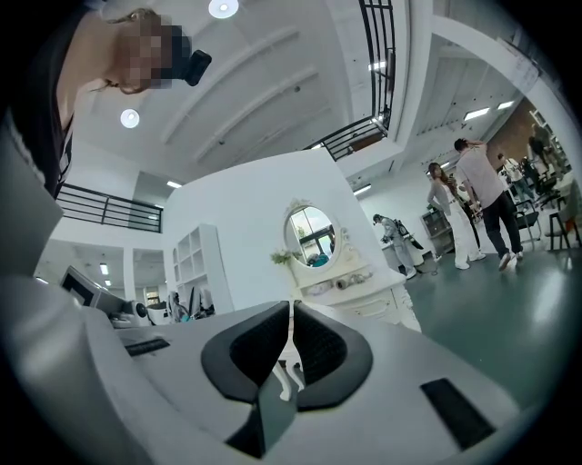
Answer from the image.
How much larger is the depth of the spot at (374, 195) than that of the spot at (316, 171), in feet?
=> 7.1 feet.
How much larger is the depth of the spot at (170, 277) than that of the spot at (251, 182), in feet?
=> 1.7 feet.
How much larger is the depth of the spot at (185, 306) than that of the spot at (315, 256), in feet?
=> 1.1 feet.
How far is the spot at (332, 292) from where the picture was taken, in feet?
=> 2.8 feet.
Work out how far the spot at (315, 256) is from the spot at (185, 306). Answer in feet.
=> 6.3 feet.
